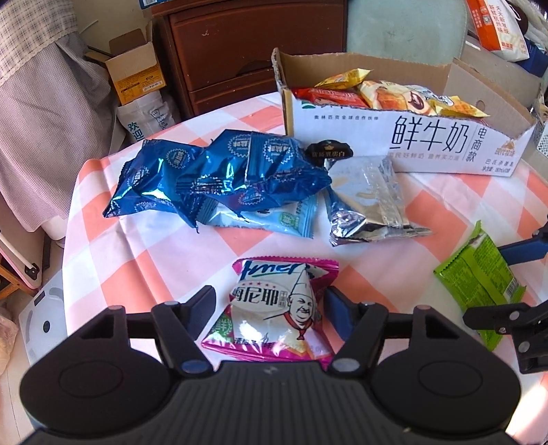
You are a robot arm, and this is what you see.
Query: Depth to the dark brown wooden drawer cabinet located at 238,44, please. Measure in centimetres.
Result: About 44.8 centimeters.
Query: How far is it from the chef cartoon located at 300,308 over to the spot at 271,266? Measure in centimetres.
Result: About 3.1 centimeters.
Query: Please compute the straight-line distance between the dark brown wooden drawer cabinet located at 238,44 and the spot at 93,111. Measure in centimetres.
Result: About 34.8 centimeters.
Query: Distance from camera to the silver foil packet located at 370,202: does it exceed 20 centimeters? Answer yes or no.
Result: No.
